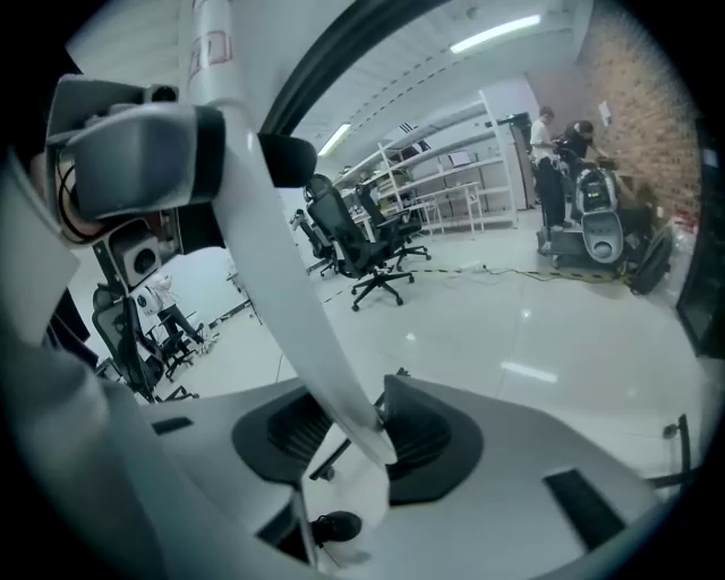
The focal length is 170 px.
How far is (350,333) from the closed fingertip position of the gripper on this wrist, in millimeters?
1220

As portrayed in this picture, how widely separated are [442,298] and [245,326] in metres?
2.68

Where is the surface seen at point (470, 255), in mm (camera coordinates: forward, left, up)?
(1727, -1248, 359)

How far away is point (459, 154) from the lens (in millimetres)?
2150

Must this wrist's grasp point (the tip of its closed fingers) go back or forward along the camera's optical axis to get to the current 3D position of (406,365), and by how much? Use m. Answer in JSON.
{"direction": "forward", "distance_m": 0.740}

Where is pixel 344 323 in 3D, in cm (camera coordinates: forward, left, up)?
(145.2, 13.5, -31.4)

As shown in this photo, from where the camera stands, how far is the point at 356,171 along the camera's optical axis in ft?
12.53

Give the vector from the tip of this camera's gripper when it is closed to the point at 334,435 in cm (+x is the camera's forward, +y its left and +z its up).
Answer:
(50.5, 10.7, -60.4)

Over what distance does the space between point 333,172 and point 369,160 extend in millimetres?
1082

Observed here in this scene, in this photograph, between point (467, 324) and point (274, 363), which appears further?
point (274, 363)

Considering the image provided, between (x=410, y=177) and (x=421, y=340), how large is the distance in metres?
3.80

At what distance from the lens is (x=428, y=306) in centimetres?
123.2

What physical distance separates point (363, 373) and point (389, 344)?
0.802 ft

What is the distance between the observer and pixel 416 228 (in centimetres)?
199.5

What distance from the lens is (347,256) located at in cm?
132.5

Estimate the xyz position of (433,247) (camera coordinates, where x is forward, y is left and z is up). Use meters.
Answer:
(2.418, -1.092, 0.595)

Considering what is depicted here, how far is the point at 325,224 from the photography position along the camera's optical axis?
1.34 metres

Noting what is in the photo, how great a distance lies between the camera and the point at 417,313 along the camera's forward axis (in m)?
1.21

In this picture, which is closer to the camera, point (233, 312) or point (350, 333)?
point (350, 333)

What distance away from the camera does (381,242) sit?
1384 mm

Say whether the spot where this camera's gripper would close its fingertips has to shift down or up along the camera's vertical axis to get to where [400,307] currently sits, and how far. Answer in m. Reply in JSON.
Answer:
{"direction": "down", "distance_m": 0.114}

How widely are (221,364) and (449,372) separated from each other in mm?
2189

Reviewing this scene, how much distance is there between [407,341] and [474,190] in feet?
8.76

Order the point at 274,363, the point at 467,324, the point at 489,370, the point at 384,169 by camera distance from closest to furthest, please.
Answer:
the point at 489,370 < the point at 467,324 < the point at 274,363 < the point at 384,169

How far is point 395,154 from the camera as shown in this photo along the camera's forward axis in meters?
3.37

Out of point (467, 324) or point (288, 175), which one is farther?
point (467, 324)

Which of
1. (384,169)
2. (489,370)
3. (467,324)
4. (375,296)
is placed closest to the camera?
(489,370)
